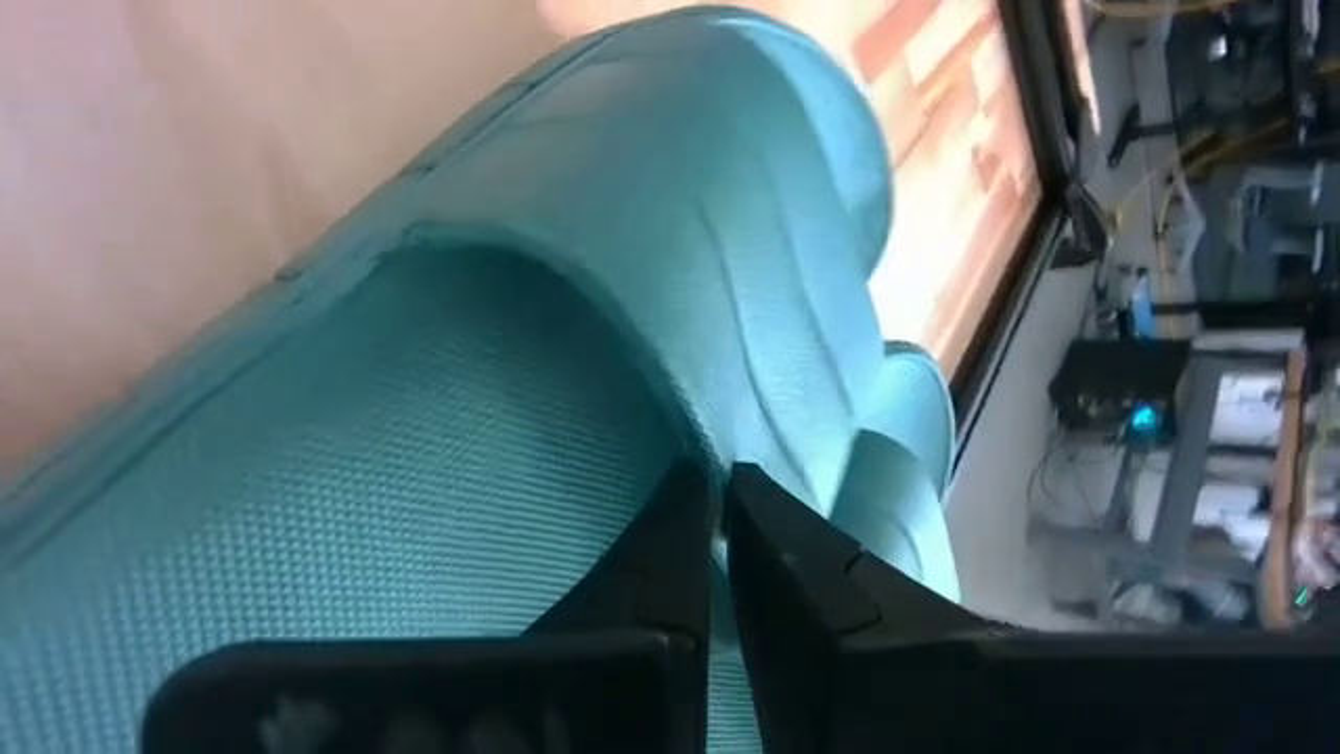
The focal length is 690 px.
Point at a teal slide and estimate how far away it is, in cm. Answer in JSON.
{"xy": [338, 440], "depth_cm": 11.3}
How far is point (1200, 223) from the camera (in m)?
3.93
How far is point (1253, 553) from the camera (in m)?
2.58
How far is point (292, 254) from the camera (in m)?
0.12
